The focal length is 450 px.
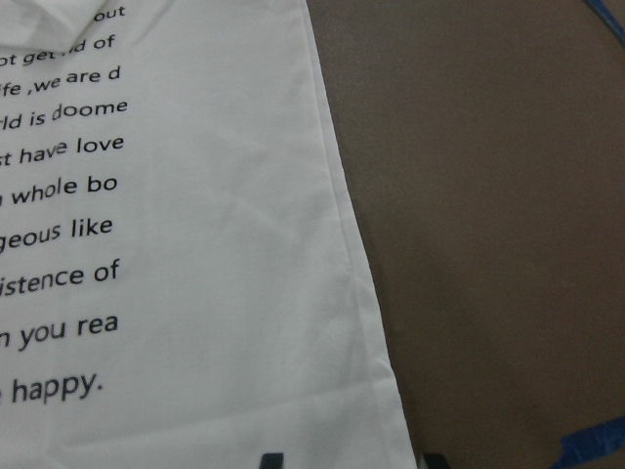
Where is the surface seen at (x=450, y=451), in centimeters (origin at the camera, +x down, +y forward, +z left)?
(7.9, 16.3, -4.9)

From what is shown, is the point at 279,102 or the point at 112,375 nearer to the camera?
the point at 112,375

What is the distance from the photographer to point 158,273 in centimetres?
19.4

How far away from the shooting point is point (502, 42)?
23.8 cm

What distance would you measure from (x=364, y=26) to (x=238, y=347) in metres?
0.18

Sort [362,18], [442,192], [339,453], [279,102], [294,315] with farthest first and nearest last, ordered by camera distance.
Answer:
[362,18] → [279,102] → [442,192] → [294,315] → [339,453]

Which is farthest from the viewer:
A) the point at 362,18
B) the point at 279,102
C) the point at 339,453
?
the point at 362,18

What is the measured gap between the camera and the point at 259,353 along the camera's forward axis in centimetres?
17.7

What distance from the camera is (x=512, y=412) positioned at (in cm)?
16.7

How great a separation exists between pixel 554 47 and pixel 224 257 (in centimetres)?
20.0

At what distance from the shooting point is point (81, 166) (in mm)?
217

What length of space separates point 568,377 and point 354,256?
0.306 ft

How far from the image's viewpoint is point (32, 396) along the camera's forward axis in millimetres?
176

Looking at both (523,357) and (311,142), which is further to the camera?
(311,142)

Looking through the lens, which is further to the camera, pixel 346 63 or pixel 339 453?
pixel 346 63

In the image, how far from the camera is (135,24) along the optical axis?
253mm

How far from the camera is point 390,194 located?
20.5 centimetres

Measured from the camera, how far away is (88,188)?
0.21 metres

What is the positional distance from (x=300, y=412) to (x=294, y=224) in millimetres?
77

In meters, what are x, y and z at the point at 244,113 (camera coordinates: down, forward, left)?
(-0.059, 0.225, 0.034)

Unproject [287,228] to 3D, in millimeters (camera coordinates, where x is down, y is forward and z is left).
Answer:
(-2, 199, 11)

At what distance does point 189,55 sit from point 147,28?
33 millimetres

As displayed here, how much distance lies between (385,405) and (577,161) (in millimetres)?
141
